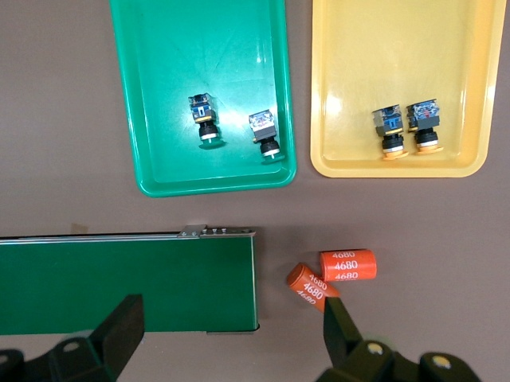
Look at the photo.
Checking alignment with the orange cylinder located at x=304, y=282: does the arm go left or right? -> Right.
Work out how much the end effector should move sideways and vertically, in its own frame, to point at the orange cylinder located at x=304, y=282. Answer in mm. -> Right: 88 millimeters, then down: 120 millimeters.
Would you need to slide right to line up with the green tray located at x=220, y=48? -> No.
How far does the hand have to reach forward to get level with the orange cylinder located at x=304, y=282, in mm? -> Approx. 313 millimeters.
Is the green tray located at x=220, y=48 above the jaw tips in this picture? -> Yes.
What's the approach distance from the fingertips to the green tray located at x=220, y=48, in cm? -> Approx. 34.1 centimeters.
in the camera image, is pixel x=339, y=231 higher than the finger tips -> Yes.
